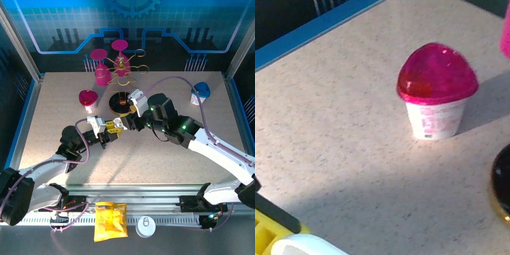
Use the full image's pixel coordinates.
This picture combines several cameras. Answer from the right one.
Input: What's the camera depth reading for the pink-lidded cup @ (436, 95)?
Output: Roughly 41.6 cm from the viewpoint.
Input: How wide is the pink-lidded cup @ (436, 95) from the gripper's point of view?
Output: Around 9.4 cm, I'd say.
